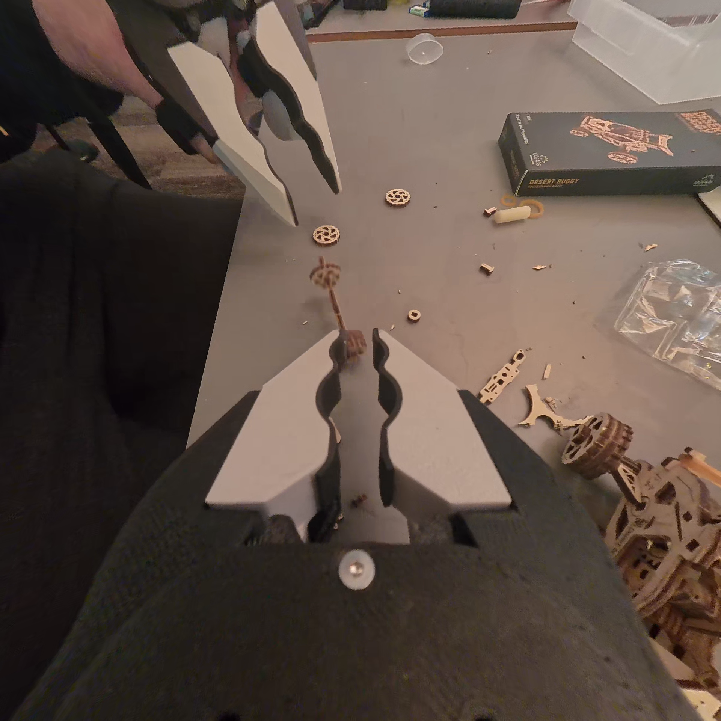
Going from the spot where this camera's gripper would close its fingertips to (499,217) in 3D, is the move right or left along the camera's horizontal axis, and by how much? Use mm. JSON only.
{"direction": "right", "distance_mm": 112}

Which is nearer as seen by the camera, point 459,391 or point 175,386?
point 459,391

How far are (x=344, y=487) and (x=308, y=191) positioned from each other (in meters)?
0.25

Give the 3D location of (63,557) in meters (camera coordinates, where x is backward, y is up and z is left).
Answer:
(-0.174, -0.113, 0.170)

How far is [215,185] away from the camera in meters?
1.43

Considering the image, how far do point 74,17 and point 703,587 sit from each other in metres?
0.38

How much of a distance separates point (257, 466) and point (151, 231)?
1.006 ft

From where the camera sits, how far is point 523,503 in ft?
0.21

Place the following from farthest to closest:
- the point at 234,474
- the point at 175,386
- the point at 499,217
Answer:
the point at 175,386 > the point at 499,217 > the point at 234,474

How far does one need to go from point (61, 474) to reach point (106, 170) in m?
1.92

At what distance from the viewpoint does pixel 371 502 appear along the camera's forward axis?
15.4 centimetres

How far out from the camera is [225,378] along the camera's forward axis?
0.19 metres

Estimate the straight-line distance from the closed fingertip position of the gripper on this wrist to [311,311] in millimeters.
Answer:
72

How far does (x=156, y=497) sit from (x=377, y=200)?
0.27 meters

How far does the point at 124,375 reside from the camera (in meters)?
0.26

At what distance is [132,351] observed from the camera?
26.2 centimetres

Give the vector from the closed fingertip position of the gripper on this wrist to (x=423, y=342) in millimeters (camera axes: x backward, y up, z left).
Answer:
(-46, -3, -40)

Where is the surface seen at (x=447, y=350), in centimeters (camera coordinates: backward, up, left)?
(-19.5, 0.7, -5.6)

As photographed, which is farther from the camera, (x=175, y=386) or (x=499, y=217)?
(x=175, y=386)

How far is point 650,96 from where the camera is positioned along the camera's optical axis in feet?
1.10

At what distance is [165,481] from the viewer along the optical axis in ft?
0.22

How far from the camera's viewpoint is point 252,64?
185mm

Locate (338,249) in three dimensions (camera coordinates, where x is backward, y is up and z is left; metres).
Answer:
(-0.241, 0.089, 0.018)

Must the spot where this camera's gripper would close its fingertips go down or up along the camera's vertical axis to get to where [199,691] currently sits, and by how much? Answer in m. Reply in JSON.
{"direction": "down", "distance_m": 0.056}

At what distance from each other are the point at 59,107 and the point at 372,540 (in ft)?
1.15

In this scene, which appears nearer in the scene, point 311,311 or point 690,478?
point 690,478

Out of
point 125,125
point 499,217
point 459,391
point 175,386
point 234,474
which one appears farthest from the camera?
point 125,125
